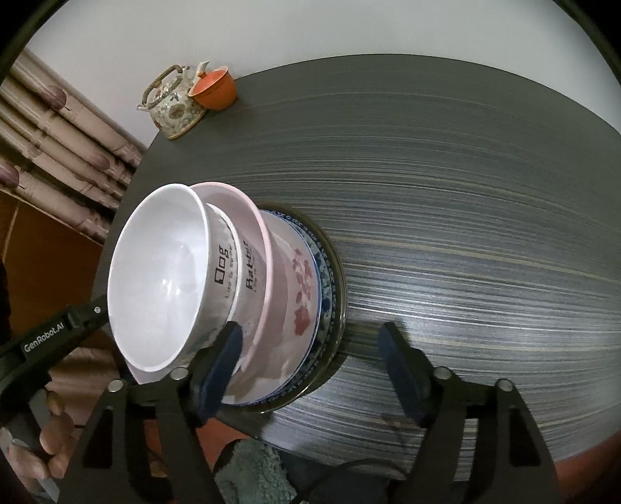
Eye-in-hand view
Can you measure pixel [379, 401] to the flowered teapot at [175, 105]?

54.4 centimetres

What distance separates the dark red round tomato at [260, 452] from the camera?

The camera can't see the dark red round tomato from here.

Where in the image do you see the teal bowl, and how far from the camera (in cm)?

I'd need a view that shows the teal bowl, and this one doesn't.

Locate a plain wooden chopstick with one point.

I don't see any plain wooden chopstick in this image.

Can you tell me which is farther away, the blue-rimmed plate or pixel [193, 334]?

the blue-rimmed plate

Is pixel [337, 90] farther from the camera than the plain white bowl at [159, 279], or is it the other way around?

pixel [337, 90]

